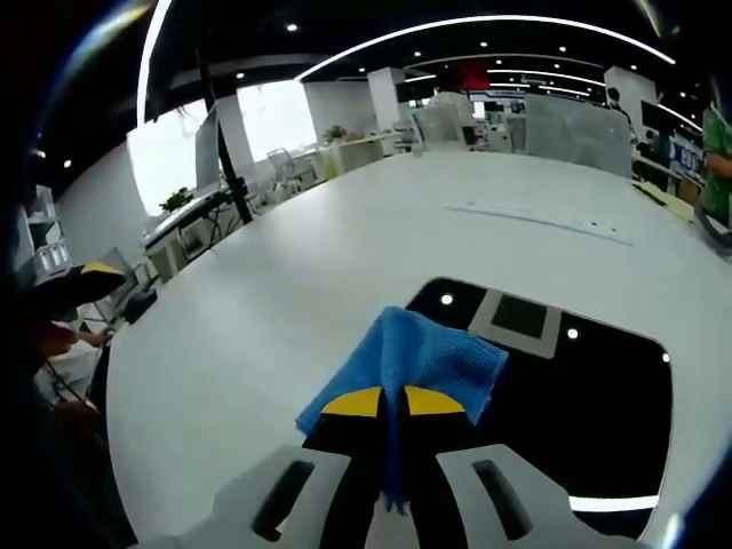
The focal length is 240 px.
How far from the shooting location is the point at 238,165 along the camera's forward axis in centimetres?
355.6

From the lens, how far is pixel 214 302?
0.262m

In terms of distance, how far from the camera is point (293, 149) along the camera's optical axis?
418.9 cm

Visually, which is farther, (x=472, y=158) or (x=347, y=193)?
(x=472, y=158)

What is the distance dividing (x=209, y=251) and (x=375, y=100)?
19.987ft

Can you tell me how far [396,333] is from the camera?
0.134 metres

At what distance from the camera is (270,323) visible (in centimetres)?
20.9

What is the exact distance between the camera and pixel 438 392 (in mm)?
98

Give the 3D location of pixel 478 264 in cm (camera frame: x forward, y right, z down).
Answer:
(21.9, 9.5, -1.5)

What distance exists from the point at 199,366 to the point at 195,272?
28.2 centimetres

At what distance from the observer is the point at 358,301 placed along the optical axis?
0.211m

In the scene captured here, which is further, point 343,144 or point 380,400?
point 343,144

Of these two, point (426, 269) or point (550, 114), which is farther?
point (550, 114)

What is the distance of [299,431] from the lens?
0.397ft

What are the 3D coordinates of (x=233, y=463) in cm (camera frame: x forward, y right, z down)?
(10.0, -9.4, 11.9)

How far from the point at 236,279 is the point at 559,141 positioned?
101.6 centimetres

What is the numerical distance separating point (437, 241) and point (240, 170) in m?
4.724

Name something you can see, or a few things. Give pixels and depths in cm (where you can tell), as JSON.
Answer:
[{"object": "white worktop", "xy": [286, 297], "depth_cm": 23.7}, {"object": "mirror", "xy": [572, 395]}, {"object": "blue cleaning cloth", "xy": [418, 357], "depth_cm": 12.0}]
